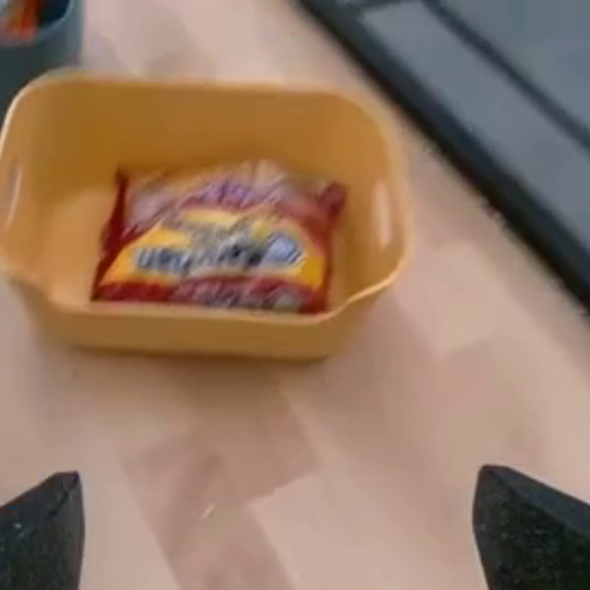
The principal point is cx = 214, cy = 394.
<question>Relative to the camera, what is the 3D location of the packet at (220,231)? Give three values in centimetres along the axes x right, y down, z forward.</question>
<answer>0.8, -8.4, 37.1</answer>
